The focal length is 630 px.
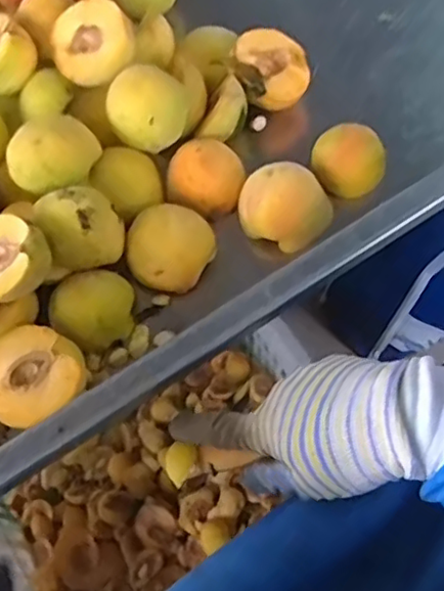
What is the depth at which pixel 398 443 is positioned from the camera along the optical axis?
0.317 m

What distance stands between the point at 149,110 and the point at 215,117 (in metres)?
0.055

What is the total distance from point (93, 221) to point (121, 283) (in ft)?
0.163

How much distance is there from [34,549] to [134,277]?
1.131 feet

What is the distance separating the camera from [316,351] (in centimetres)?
85.5

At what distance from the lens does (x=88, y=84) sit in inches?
20.12

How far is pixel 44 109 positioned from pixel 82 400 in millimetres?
230

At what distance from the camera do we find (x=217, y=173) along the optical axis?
49.4cm

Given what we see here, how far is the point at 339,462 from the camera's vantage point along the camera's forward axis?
0.333m

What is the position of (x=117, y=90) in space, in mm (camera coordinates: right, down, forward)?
(-72, -143, 482)

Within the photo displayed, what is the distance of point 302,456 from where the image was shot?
344 mm

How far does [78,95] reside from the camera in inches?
20.61

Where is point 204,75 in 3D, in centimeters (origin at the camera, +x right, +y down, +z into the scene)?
(-1.1, -17.1, 52.7)

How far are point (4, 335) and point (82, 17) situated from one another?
24.4 cm

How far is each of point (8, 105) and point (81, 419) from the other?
270mm

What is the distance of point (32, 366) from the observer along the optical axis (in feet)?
1.395

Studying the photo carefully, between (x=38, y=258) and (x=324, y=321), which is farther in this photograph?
(x=324, y=321)

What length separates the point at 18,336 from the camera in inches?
17.07

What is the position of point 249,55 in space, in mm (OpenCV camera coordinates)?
(24, -185, 523)
